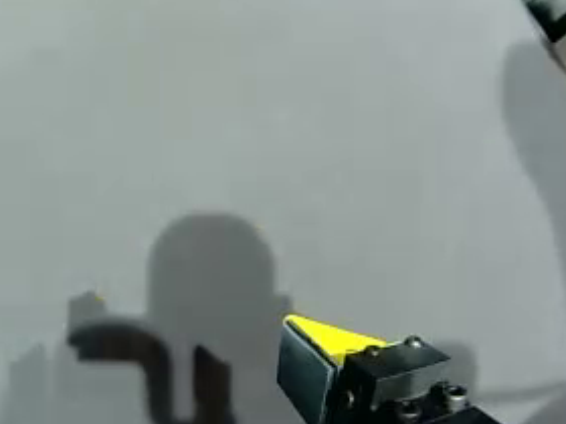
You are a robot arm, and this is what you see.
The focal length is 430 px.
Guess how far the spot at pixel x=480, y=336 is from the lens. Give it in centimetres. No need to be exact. About 29 cm.
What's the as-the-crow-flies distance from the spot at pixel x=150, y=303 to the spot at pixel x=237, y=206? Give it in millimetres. About 76 mm.
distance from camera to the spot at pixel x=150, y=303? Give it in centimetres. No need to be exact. About 23 cm.
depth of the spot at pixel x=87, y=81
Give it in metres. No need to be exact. About 0.24 m.
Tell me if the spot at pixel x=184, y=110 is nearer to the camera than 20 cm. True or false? False.
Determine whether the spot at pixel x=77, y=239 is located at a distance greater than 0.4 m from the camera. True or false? False.
